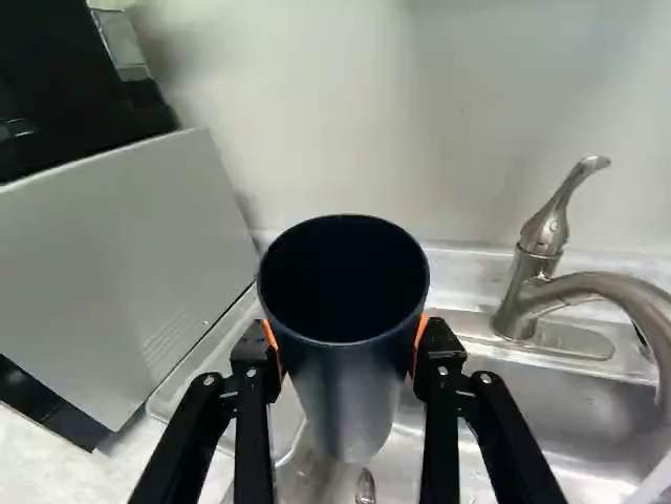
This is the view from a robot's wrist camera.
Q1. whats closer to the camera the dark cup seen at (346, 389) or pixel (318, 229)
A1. The dark cup seen at (346, 389)

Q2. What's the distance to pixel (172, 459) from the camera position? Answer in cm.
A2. 8.7cm

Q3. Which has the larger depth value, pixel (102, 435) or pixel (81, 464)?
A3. Pixel (81, 464)

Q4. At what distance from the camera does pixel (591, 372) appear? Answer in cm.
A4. 33.2cm

